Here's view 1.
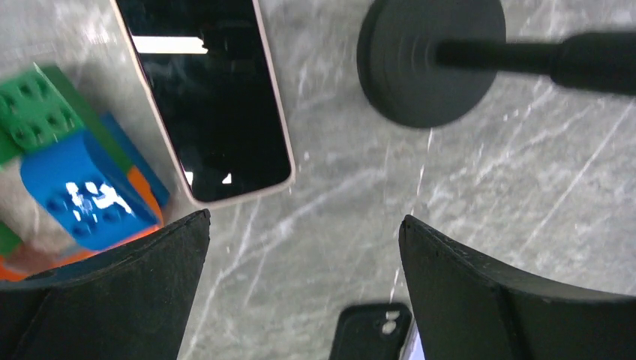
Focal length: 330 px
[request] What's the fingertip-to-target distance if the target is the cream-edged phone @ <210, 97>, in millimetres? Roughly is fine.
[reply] 101 mm
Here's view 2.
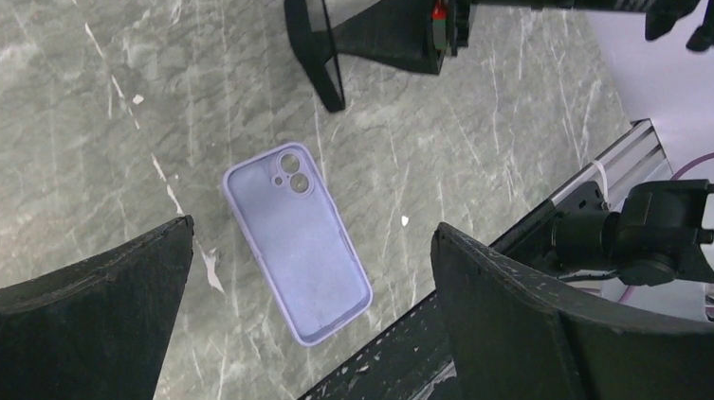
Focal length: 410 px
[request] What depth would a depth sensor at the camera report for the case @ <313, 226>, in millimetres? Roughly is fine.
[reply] 335 mm
